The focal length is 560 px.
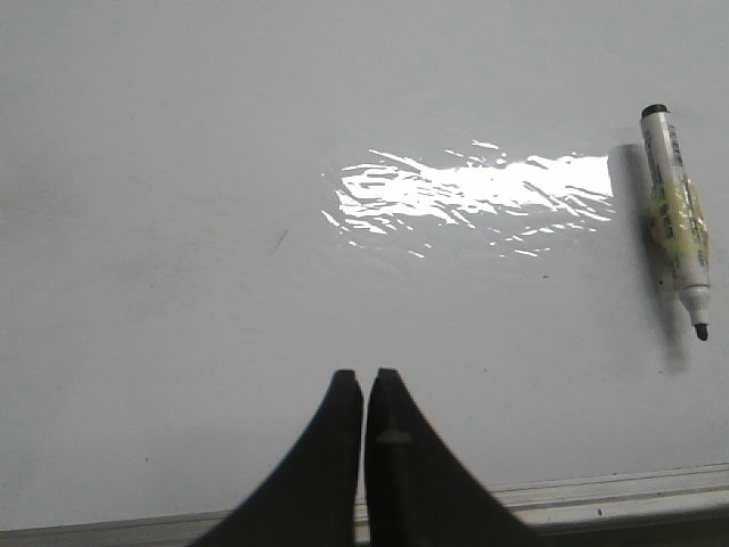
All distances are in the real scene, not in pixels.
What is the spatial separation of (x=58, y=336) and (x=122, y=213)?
0.067m

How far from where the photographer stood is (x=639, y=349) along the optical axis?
0.276 m

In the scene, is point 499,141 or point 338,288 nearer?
point 338,288

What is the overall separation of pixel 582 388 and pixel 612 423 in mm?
19

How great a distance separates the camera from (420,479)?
75 mm

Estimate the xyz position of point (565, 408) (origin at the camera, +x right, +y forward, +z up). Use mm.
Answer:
(93, 262, -73)

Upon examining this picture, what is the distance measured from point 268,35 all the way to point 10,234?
178 millimetres

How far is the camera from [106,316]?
0.271 meters

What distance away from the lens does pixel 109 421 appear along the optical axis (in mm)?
254

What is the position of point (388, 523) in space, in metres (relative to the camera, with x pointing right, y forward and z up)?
(0.003, 0.074, -0.035)

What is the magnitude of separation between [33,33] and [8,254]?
0.138 m

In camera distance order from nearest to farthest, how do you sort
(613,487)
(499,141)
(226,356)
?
(613,487), (226,356), (499,141)

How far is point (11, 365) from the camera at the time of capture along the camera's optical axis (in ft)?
0.856

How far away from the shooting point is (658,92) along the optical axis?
13.20 inches

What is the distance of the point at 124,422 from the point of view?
25.4 cm

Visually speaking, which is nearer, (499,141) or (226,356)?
(226,356)

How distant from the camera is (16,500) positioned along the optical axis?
23.7 cm
